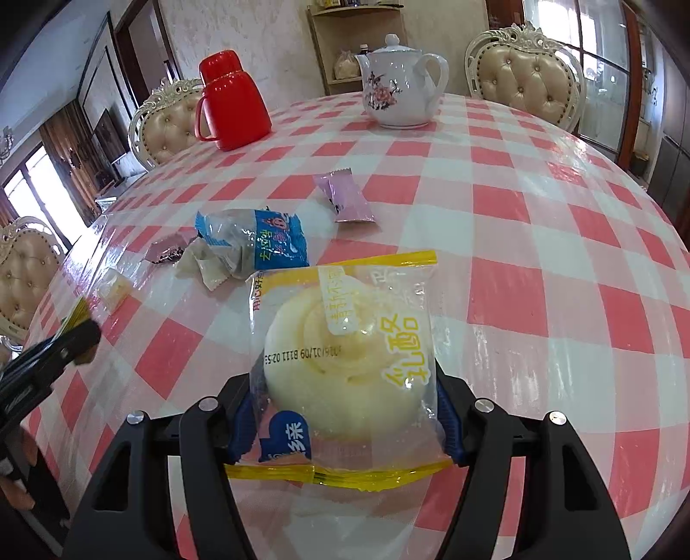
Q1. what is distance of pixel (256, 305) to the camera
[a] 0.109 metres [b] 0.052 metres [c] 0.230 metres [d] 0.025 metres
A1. a

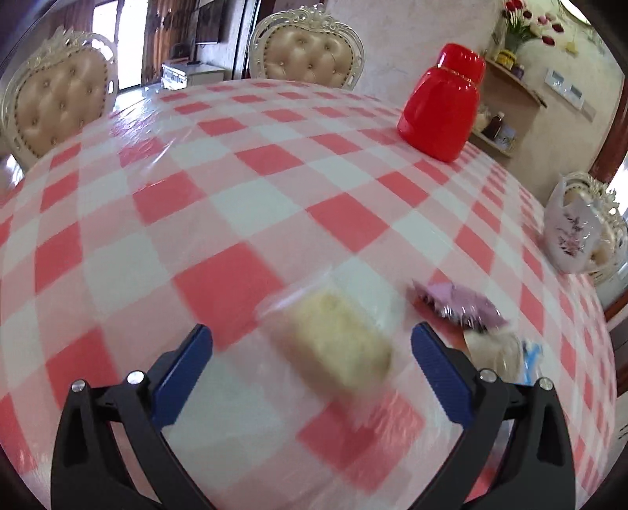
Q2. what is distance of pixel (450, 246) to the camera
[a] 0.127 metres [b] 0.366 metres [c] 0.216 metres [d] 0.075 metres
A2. c

